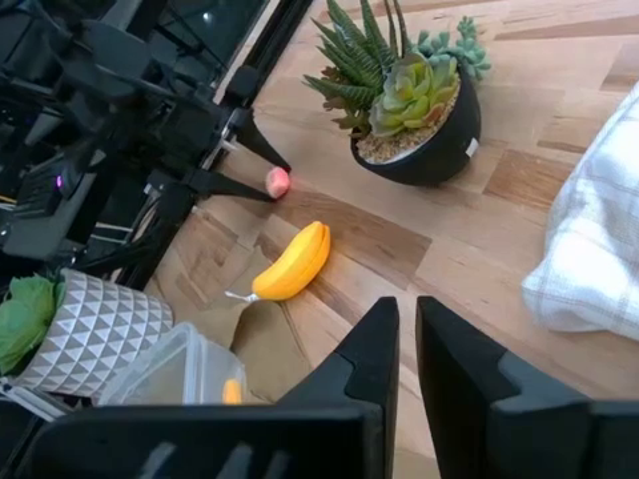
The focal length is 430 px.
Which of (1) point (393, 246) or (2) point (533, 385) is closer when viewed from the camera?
(2) point (533, 385)

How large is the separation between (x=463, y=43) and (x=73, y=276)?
0.47m

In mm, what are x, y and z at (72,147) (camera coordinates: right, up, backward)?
(-589, 223, -1114)

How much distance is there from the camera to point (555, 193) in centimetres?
25.8

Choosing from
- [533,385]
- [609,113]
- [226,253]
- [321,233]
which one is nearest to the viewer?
[533,385]

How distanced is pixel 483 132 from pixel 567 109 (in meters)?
0.06

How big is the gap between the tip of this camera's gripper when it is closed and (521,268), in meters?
0.18

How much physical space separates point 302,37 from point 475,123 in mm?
436

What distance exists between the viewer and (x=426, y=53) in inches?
11.99

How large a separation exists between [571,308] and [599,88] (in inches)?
6.44

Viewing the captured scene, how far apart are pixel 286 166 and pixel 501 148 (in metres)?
0.27

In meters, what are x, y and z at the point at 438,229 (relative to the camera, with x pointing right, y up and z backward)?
(0.090, 0.008, -0.316)

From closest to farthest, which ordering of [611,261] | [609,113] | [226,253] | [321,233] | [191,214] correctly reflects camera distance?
[611,261] < [609,113] < [321,233] < [226,253] < [191,214]

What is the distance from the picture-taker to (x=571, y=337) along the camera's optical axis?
21.8cm

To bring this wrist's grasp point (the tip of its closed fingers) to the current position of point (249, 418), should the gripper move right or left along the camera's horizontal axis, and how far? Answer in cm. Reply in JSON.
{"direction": "left", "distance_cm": 2.9}

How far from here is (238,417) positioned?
3.6 centimetres

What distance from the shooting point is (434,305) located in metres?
0.10

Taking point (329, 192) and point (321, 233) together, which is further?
point (329, 192)

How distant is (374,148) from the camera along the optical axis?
0.31m

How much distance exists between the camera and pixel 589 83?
0.889 feet

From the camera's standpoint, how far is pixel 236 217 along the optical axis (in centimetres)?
55.9

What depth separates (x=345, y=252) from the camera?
0.38 m

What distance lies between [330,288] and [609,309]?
0.23 metres

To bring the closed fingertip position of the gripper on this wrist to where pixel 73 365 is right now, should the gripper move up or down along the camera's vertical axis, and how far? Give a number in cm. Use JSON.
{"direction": "down", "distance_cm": 11.2}

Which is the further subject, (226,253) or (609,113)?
(226,253)

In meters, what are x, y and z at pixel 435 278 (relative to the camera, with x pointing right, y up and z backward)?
(0.083, -0.028, -0.300)

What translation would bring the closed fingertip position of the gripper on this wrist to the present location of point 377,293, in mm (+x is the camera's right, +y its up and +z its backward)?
(22, -23, -228)
